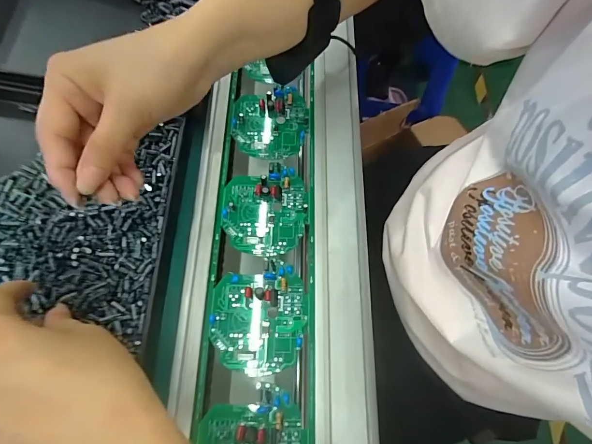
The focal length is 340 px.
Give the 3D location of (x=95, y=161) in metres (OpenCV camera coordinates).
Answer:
(-0.122, -0.037, 0.213)

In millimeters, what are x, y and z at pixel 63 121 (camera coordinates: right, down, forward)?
(-140, -61, 210)

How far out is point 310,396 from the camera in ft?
0.91

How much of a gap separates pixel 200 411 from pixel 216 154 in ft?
0.76

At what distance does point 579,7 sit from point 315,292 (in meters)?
0.28

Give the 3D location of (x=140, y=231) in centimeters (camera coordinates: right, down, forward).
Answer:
(-13.1, 0.8, 29.3)

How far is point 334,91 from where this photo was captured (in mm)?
389

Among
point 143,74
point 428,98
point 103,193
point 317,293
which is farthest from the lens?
point 428,98

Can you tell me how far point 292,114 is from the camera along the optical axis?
38.5 cm

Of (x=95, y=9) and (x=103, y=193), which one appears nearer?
(x=103, y=193)

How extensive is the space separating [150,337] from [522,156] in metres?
0.32

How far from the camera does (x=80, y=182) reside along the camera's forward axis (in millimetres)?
212

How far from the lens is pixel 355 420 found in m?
0.26

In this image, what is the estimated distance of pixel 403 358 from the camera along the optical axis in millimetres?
495

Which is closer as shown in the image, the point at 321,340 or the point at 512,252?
the point at 512,252

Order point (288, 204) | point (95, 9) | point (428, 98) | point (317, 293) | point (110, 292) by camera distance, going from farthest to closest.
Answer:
1. point (428, 98)
2. point (95, 9)
3. point (288, 204)
4. point (317, 293)
5. point (110, 292)

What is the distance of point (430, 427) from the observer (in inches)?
17.46

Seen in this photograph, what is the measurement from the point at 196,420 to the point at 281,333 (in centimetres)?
9.2

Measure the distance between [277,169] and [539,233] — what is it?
9.16 inches

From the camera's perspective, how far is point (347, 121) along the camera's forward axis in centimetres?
37.9

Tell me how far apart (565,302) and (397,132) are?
0.94 metres

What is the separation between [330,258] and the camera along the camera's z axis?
0.32 m

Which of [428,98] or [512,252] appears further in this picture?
[428,98]
